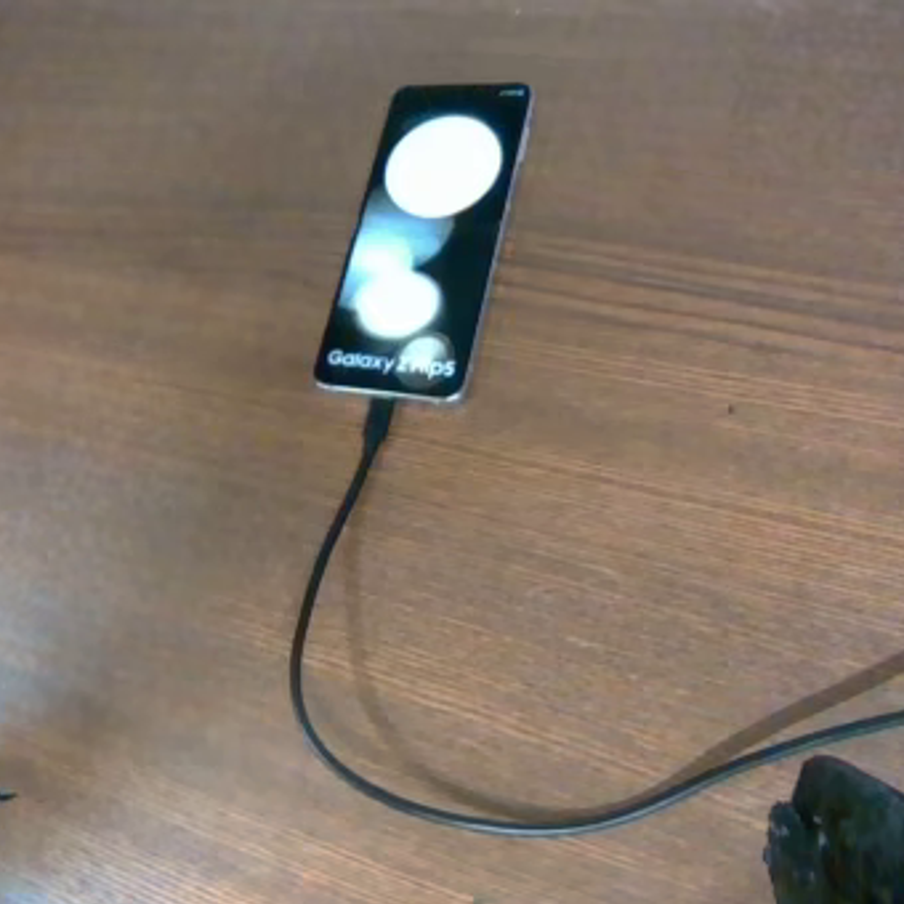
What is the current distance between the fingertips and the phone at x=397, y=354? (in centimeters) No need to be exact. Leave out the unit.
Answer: 30
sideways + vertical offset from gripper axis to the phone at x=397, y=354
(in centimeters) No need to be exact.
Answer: 1 right / 4 down
